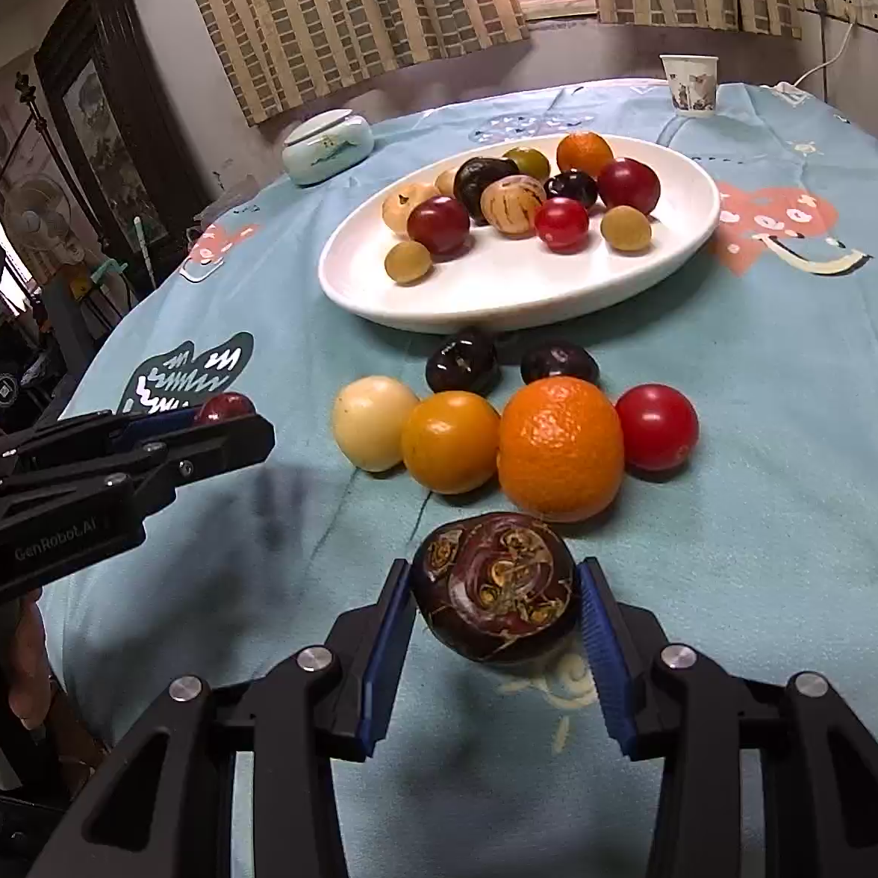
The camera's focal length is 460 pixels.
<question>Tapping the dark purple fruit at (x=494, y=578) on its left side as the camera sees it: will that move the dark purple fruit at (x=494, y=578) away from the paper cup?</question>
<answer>no</answer>
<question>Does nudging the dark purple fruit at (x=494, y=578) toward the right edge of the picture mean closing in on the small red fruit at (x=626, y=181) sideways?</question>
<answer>yes</answer>
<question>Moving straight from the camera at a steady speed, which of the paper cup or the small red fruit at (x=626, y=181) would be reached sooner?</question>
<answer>the small red fruit</answer>
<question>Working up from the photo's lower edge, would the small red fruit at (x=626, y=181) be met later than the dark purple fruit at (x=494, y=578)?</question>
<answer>yes</answer>
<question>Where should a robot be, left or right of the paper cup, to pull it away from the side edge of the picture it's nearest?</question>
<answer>left</answer>
